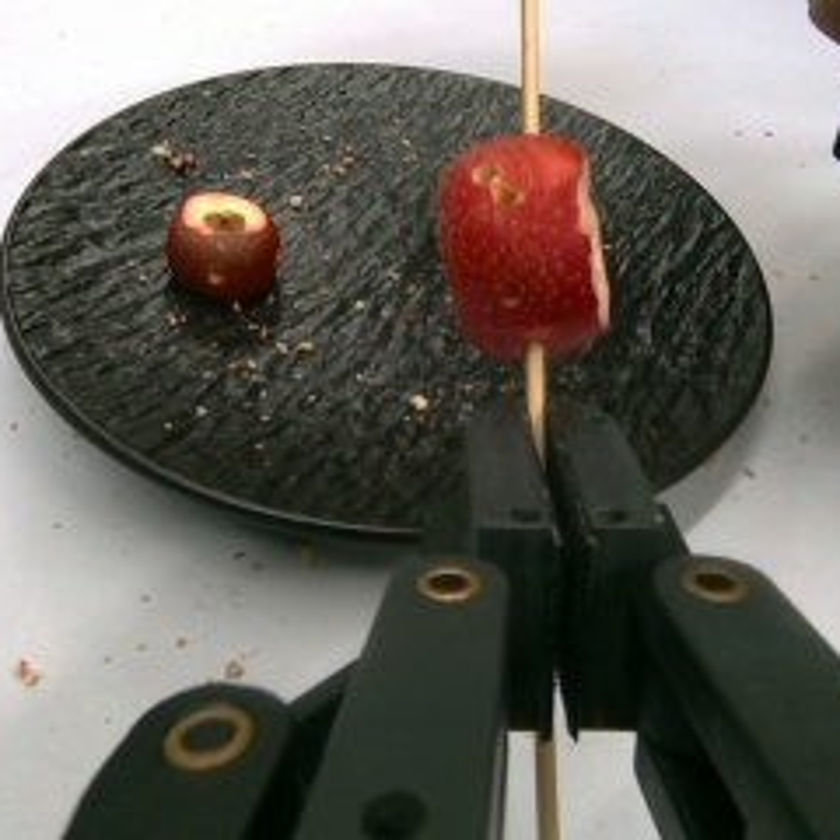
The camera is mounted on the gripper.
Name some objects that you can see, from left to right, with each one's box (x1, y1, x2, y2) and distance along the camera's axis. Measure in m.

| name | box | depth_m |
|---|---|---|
| black slate plate | [0, 66, 770, 539] | 0.184 |
| red apple piece | [164, 189, 280, 301] | 0.195 |
| red apple piece | [438, 133, 609, 360] | 0.109 |

